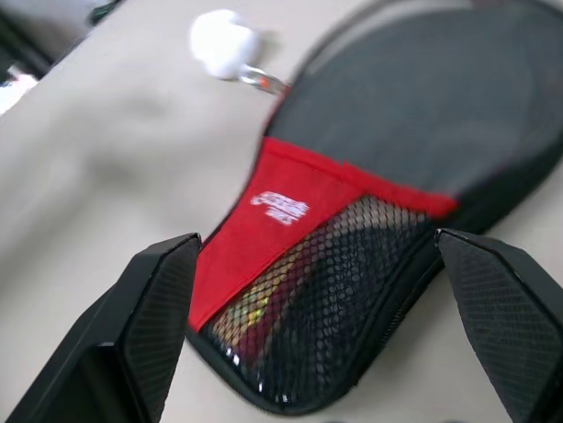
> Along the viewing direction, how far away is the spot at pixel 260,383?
Around 0.154 m.
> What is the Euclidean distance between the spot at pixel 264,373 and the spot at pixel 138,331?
Around 0.104 m.
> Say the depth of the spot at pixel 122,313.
Around 0.063 m.
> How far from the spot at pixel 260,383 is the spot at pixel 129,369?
Around 0.105 m.
